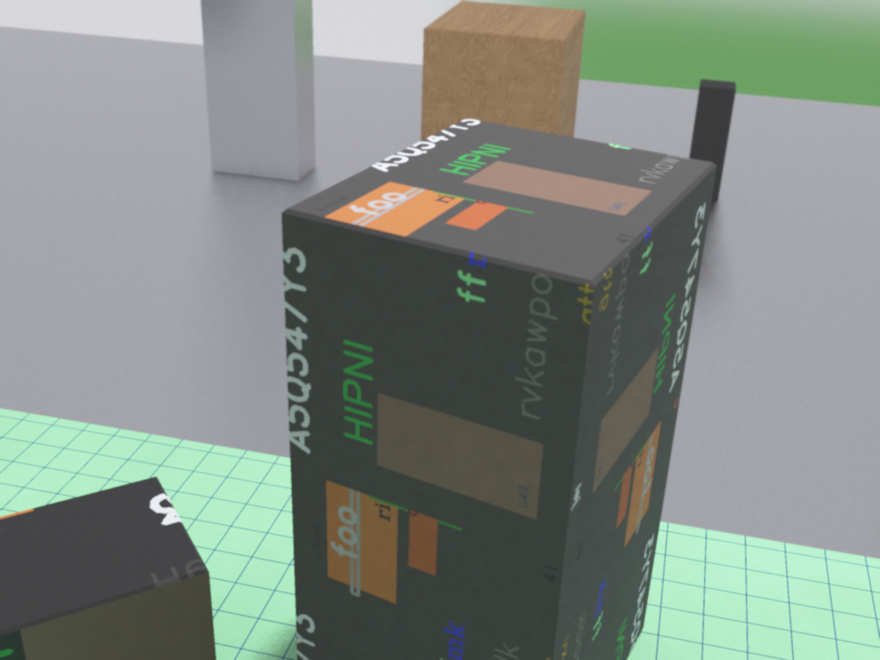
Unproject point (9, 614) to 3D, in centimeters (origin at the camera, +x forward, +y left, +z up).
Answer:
(24.1, 9.8, -6.5)

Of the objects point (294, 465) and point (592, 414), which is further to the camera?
point (294, 465)

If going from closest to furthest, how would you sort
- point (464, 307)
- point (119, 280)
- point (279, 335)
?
point (464, 307) < point (279, 335) < point (119, 280)

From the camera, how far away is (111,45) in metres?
4.84

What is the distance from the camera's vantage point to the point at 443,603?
8.92 inches

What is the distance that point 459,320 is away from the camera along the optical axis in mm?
196

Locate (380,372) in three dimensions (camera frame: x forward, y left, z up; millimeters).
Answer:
(209, 12, -8)

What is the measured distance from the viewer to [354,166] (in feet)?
11.19

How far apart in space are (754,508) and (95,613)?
5.654ft

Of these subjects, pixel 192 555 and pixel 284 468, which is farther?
pixel 284 468

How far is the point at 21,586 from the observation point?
0.818 feet

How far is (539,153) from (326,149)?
3.40 metres

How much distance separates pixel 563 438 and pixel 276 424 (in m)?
1.86

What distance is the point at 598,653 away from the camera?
25.7 centimetres

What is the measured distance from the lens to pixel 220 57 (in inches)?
123.85

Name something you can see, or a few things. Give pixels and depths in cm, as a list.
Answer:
- box (487,394): 19.9 cm

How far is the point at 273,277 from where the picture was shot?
2.62m

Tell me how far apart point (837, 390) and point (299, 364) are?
85.65 inches
